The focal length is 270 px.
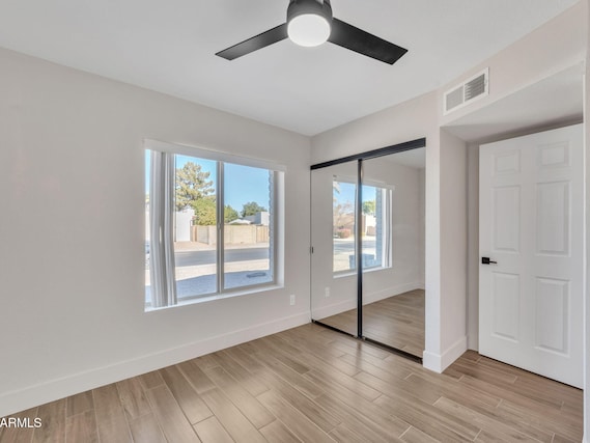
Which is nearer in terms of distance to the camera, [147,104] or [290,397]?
[290,397]

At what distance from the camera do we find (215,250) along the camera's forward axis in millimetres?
3047

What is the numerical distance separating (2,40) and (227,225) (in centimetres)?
214

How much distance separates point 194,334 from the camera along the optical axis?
277cm

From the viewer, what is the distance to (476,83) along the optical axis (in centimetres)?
209

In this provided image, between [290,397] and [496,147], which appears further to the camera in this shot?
[496,147]

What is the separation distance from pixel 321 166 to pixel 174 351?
2.65m

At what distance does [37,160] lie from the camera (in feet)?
6.72

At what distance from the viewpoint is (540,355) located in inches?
91.6

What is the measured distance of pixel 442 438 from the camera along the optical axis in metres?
1.67

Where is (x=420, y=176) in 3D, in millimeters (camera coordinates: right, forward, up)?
(1273, 2766, 451)

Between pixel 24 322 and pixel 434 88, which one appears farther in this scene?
pixel 434 88

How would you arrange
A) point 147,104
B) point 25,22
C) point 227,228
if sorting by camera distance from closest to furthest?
point 25,22
point 147,104
point 227,228

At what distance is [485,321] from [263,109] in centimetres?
311

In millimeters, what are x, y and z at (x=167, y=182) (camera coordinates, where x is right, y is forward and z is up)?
(-1233, 2671, 380)

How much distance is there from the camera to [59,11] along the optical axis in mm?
1602

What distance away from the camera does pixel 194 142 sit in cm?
278

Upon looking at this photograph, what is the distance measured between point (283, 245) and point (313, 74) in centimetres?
196

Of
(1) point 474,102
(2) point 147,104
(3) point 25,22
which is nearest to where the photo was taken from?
(3) point 25,22

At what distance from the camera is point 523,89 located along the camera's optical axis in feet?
5.86

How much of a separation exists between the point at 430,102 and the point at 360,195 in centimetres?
122

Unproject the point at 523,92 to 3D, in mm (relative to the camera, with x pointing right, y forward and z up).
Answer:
(1531, 1821, 862)

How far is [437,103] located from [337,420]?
2.68 meters
